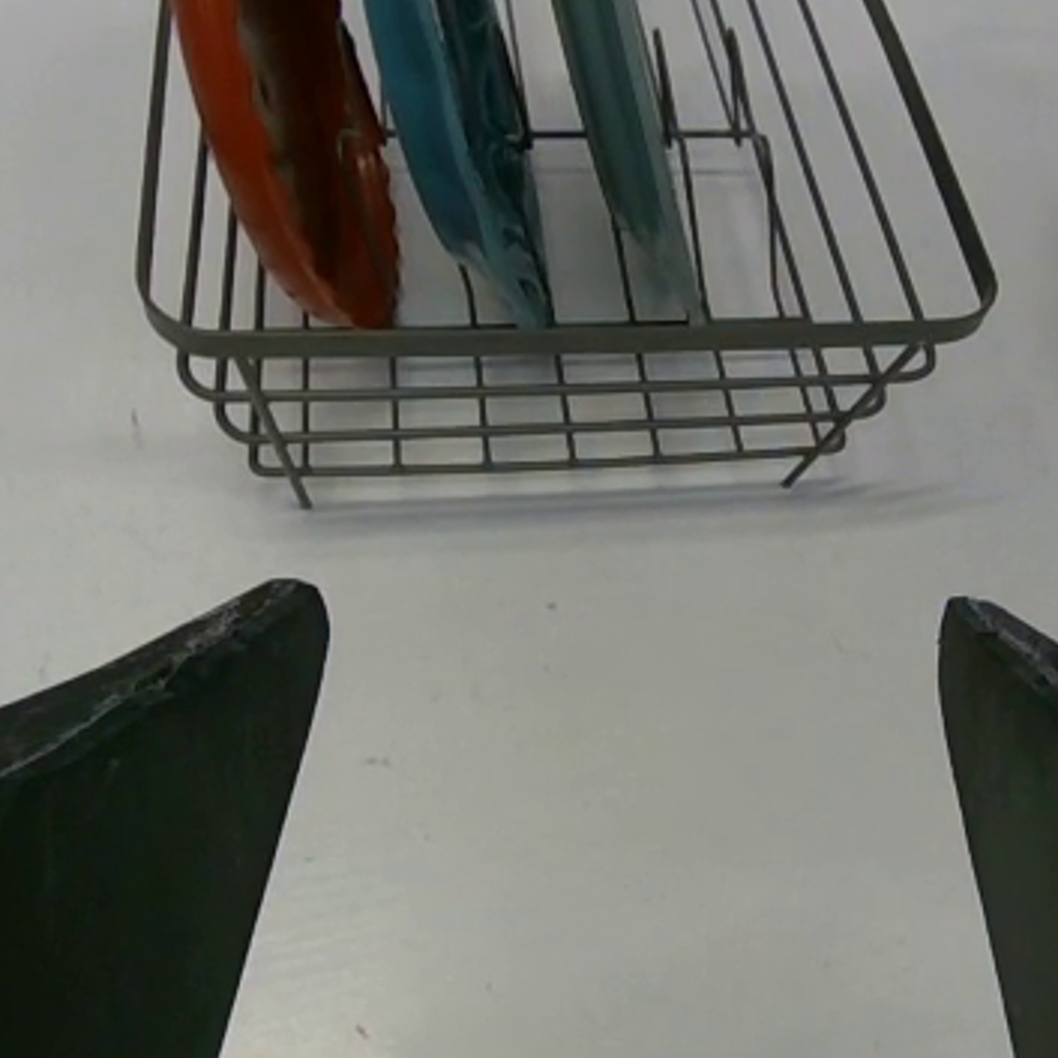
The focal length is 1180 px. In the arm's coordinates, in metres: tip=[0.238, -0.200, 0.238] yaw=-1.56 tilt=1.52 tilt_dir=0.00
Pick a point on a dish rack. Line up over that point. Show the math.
Dish rack: pixel (828, 214)
Going straight down, the gripper lands at: (491, 1014)
Error right in the picture ≈ 0.119 m
Error up in the picture ≈ 0.341 m
Picture right, in the arm's axes = (cos(yaw), sin(yaw)) = (cos(-1.56), sin(-1.56)) = (0.011, -1.000)
Picture up, in the arm's axes = (-sin(yaw), cos(yaw)) = (1.000, 0.011)
Move = error right · picture right + error up · picture up = 0.119 · (0.011, -1.000) + 0.341 · (1.000, 0.011) = (0.342, -0.115) m
Target = tip + move = (0.238, -0.200) + (0.342, -0.115) = (0.580, -0.315) m
Distance to move = √(0.342² + (-0.115)²) = 0.361 m
Lined up before moving (within 0.02 m)? 0.361 ≥ 0.02, so no
